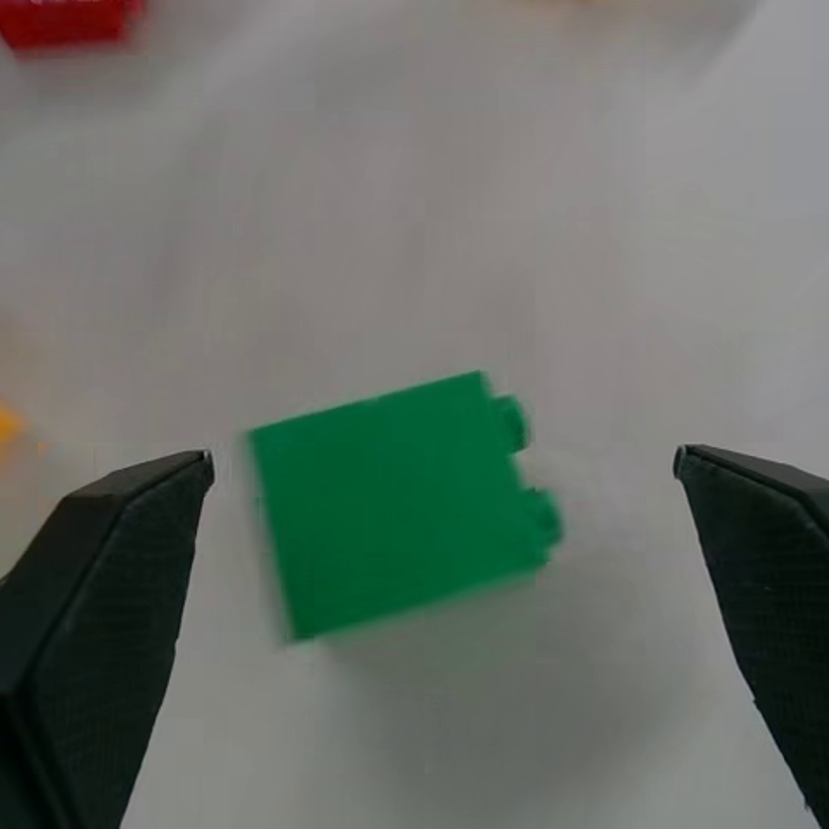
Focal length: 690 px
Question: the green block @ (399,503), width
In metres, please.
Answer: ~0.038 metres

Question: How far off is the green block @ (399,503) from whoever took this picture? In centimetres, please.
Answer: ~10.0 centimetres

